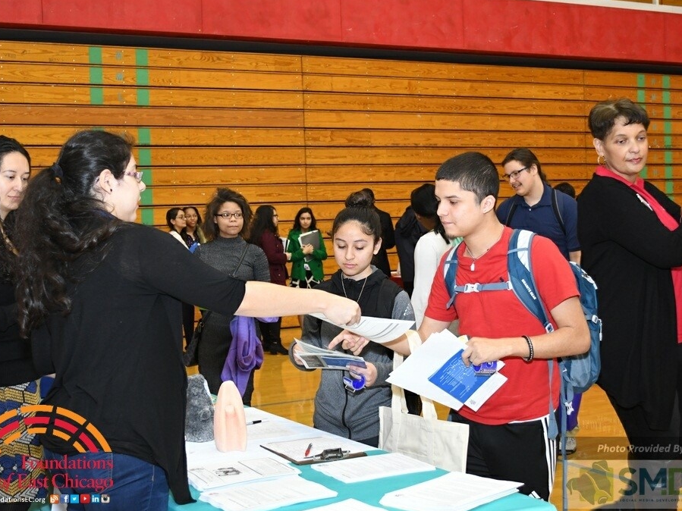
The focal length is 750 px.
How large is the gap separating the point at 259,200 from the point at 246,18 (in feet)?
7.41

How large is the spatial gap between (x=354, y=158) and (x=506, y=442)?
8147 millimetres

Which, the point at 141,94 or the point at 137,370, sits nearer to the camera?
the point at 137,370

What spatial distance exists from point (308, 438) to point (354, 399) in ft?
0.95

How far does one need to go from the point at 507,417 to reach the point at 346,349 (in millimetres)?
657

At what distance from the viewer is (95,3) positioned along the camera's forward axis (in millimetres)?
8377

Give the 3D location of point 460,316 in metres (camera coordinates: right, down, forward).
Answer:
(0.40, 0.20, 2.51)

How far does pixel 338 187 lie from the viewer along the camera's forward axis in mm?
10163

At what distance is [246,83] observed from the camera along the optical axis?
376 inches

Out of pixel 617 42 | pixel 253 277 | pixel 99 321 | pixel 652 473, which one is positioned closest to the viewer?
pixel 99 321

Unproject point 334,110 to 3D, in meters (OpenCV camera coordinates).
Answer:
(-0.08, -1.96, 10.12)

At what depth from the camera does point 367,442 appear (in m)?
2.78

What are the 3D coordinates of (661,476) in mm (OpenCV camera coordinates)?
(1221, 841, 2853)

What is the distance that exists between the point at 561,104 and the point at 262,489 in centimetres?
1058

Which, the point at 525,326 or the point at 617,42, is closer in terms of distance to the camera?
the point at 525,326

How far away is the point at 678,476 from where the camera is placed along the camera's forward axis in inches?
114

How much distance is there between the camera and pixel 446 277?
2.58m

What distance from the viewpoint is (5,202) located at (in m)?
2.84

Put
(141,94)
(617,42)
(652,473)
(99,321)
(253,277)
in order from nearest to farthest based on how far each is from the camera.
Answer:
(99,321)
(652,473)
(253,277)
(141,94)
(617,42)

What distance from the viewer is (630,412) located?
111 inches

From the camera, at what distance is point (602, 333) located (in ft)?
9.12

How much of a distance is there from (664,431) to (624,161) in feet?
3.29

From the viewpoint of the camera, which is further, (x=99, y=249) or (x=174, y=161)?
(x=174, y=161)
